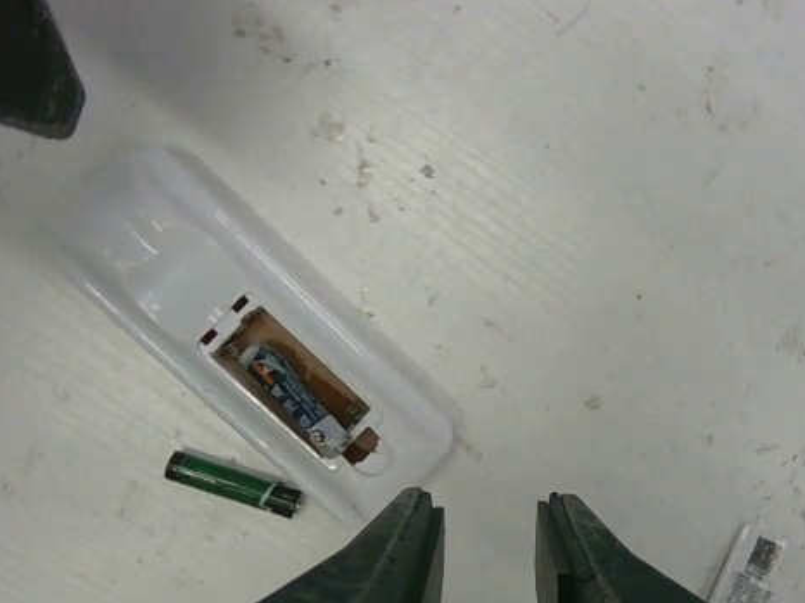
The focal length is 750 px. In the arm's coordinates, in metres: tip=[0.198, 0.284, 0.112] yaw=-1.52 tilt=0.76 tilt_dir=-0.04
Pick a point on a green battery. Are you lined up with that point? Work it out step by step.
Green battery: at (194, 470)
Where the gripper would land, going straight down: (465, 427)
Offset right in the picture ≈ -0.087 m
Offset up in the picture ≈ -0.012 m
Picture right, in the arm's axes = (cos(yaw), sin(yaw)) = (cos(-1.52), sin(-1.52)) = (0.051, -0.999)
Picture up, in the arm's axes = (-sin(yaw), cos(yaw)) = (0.999, 0.051)
Move = offset right * picture right + offset up * picture up = -0.087 * (0.051, -0.999) + (-0.012) * (0.999, 0.051) = (-0.016, 0.086) m
New position = tip + move = (0.198, 0.284) + (-0.016, 0.086) = (0.182, 0.370) m
Length of the move = sqrt((-0.016)^2 + 0.086^2) = 0.087 m
Lined up (within 0.02 m)? 0.087 >= 0.02, so no
